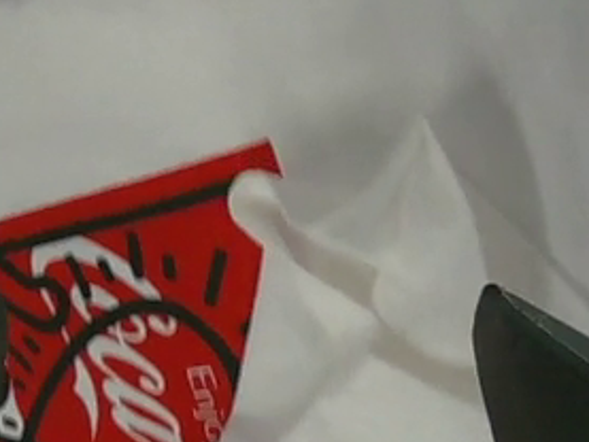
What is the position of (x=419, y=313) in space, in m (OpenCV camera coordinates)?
(0.043, 0.032, 0.294)

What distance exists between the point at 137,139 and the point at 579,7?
0.169m

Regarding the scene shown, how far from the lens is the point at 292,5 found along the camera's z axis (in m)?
0.284

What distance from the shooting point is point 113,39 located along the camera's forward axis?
31.8cm

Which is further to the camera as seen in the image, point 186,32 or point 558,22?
point 186,32

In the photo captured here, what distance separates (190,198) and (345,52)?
0.086 metres

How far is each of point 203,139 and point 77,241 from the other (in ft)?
0.267

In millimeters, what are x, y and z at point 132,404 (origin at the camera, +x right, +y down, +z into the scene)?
(-71, 81, 365)

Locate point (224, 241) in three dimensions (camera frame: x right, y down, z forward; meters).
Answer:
(-0.027, 0.008, 0.322)

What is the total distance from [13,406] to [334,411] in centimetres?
17.2

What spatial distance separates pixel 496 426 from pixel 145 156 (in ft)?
0.706

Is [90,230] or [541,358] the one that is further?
[90,230]

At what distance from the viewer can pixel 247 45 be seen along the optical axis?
295 millimetres

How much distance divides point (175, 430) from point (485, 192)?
173mm

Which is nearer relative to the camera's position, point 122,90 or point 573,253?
point 573,253

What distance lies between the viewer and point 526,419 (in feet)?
0.417

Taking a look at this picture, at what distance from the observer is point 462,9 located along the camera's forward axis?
26.1 cm

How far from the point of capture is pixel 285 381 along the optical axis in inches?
12.83

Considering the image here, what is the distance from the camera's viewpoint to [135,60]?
317 millimetres

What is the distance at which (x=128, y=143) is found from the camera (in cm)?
32.9

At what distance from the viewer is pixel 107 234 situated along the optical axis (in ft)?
1.134

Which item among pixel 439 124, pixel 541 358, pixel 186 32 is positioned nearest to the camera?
pixel 541 358

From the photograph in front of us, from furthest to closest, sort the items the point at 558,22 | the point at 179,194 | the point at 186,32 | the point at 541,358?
1. the point at 179,194
2. the point at 186,32
3. the point at 558,22
4. the point at 541,358
